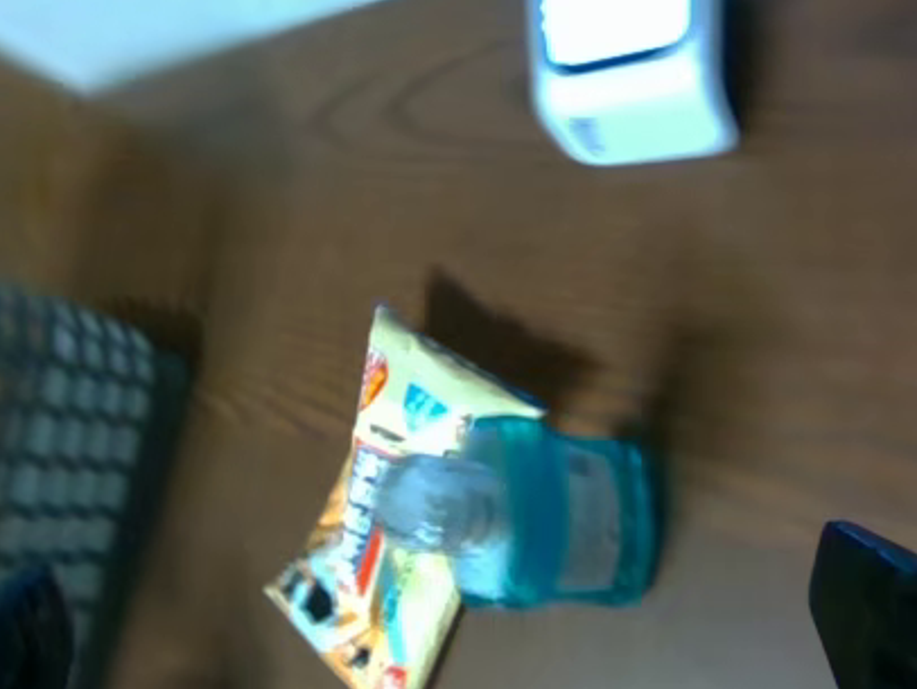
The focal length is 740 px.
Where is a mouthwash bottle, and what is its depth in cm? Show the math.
Location: (531, 507)
Endpoints: (518, 419), (518, 606)
Size in pixels = 606 - 419 = 187 px
Physical size ≈ 6.8 cm
Depth = focal length · physical size / size in pixels = 740 · 6.8 / 187 = 26.9 cm
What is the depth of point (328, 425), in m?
0.51
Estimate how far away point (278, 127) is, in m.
0.64
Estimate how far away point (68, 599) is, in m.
0.56
